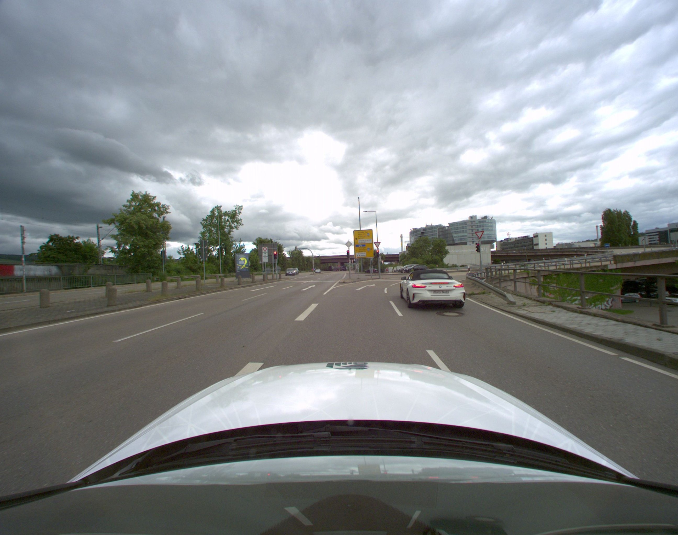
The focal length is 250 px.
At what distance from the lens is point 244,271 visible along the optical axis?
26.8 metres

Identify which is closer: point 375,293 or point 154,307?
point 154,307

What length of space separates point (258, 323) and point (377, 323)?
3184 mm

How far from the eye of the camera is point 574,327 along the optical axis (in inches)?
218

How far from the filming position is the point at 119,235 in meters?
26.8

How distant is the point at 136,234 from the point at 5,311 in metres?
22.7

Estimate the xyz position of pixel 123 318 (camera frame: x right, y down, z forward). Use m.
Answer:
(-6.73, 1.57, 7.77)

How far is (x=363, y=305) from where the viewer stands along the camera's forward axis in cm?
949

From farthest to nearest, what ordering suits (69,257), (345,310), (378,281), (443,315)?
(69,257)
(378,281)
(345,310)
(443,315)

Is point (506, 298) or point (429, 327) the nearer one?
point (429, 327)

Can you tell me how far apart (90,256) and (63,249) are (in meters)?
4.01

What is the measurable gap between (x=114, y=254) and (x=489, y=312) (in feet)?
117

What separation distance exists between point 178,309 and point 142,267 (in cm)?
2590

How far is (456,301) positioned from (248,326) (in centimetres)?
607

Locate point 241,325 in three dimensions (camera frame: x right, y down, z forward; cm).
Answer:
(-267, 152, 661)

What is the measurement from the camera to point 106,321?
7.27 meters

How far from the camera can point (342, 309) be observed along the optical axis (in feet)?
28.6

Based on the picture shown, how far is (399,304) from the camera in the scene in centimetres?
963

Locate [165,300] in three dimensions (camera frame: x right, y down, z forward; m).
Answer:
(-8.06, 1.55, 11.47)

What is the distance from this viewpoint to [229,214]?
4895cm

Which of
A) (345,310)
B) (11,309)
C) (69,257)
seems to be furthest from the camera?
(69,257)

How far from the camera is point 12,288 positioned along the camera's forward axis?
2189cm

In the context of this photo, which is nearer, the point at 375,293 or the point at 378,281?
the point at 375,293
